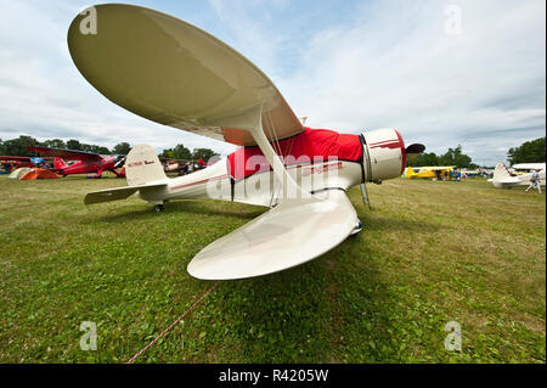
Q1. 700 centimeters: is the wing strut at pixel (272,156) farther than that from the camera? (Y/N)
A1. N

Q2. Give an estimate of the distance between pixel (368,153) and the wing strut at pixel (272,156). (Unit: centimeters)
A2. About 238.6 centimeters.

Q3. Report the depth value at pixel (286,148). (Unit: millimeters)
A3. Looks like 4374 millimeters.

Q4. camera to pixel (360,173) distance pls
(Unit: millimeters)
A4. The depth is 4306 millimeters.

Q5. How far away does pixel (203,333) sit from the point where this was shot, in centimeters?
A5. About 229.1 centimeters.

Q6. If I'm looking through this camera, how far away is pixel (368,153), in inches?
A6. 167.5 inches, roughly.

